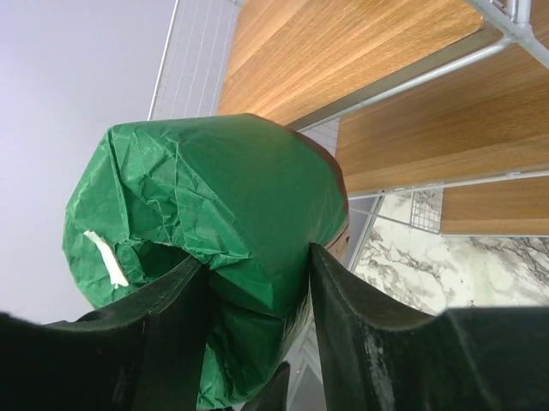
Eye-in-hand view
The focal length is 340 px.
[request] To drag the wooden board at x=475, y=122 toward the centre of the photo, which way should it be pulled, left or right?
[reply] left
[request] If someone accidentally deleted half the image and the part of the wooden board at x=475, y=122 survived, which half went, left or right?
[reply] left
